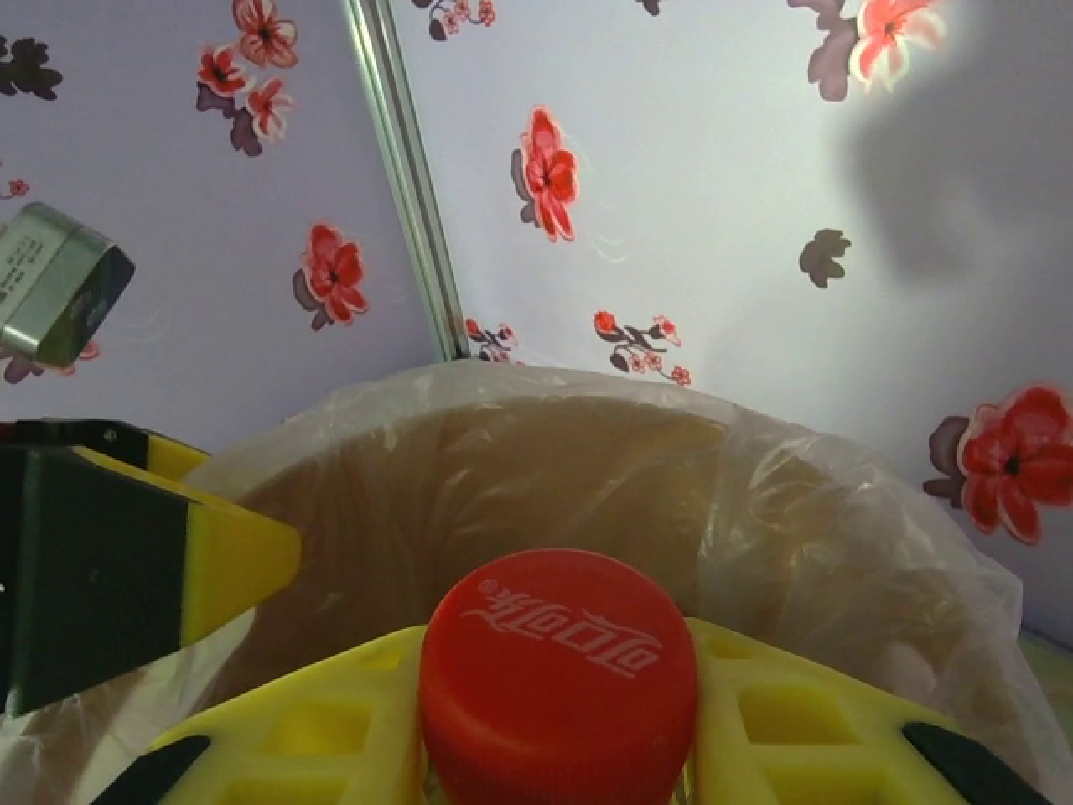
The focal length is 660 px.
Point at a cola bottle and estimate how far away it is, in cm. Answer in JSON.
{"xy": [560, 664], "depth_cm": 7.0}
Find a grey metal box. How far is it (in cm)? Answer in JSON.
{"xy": [52, 285], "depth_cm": 18.8}
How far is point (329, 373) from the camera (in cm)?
76.6
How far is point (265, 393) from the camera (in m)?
0.721
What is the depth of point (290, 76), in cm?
62.2
